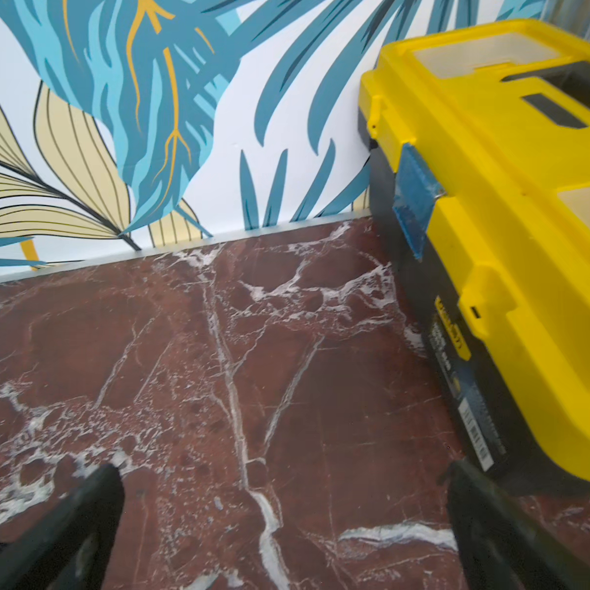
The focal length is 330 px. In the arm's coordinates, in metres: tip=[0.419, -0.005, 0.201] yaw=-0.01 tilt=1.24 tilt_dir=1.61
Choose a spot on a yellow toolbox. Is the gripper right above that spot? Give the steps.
Yellow toolbox: at (558, 230)
Spot straight below the gripper: (318, 571)
Offset right in the picture ≈ 0.122 m
Offset up in the picture ≈ 0.090 m
Picture right, in the arm's axes = (cos(yaw), sin(yaw)) = (cos(-0.01), sin(-0.01)) = (1.000, -0.010)
Picture up, in the arm's axes = (-sin(yaw), cos(yaw)) = (0.010, 1.000)
Move = offset right · picture right + offset up · picture up = 0.122 · (1.000, -0.010) + 0.090 · (0.010, 1.000) = (0.123, 0.089) m
Goal = tip + move = (0.419, -0.005) + (0.123, 0.089) = (0.542, 0.084) m
Length of the move = √(0.123² + 0.089²) = 0.152 m
Lined up (within 0.02 m)? 0.152 ≥ 0.02, so no
